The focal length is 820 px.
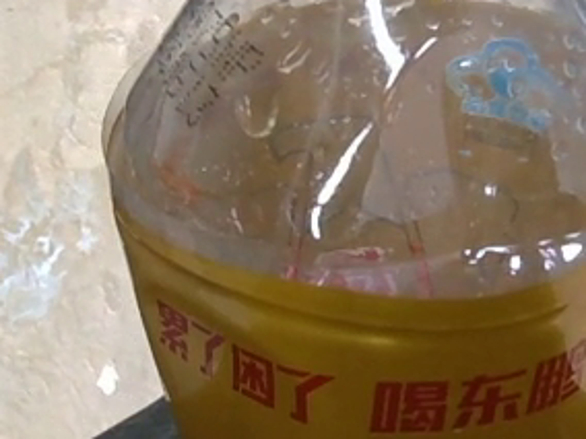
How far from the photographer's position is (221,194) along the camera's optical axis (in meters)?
0.070

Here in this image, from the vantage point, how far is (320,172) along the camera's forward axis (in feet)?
0.220

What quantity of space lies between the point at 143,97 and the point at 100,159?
0.229 meters

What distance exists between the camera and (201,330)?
72mm

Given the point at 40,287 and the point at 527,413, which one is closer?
the point at 527,413

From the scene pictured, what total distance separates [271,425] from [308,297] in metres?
0.015

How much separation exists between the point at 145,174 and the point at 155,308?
0.012 meters

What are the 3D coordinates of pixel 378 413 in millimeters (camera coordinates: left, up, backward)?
(-7, -16, -68)

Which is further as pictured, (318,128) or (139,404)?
(139,404)

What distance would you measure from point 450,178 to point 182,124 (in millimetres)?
24

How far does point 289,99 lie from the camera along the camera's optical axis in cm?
6.9

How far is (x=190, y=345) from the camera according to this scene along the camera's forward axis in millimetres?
74

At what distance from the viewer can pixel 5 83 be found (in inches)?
12.22

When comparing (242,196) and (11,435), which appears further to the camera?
(11,435)

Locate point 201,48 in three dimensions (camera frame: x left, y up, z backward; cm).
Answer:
(0.8, 1.5, -7.6)

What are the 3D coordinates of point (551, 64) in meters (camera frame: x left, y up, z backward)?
(-0.023, 0.014, -0.072)

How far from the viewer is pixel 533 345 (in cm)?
6.6

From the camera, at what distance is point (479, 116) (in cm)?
6.8

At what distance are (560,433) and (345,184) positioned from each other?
3.1cm

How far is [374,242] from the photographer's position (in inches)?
2.56

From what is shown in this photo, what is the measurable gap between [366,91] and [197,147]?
0.016 meters
